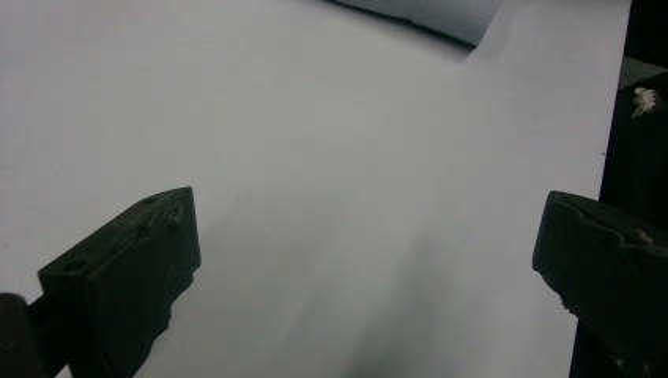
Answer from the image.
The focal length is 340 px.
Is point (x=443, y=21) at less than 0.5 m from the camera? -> yes
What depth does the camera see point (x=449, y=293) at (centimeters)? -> 15.1 cm
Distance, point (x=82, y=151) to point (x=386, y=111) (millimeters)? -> 173 mm
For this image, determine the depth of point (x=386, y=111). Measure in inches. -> 8.4 in
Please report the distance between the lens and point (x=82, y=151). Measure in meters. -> 0.182 m
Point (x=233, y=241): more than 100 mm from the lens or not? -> yes
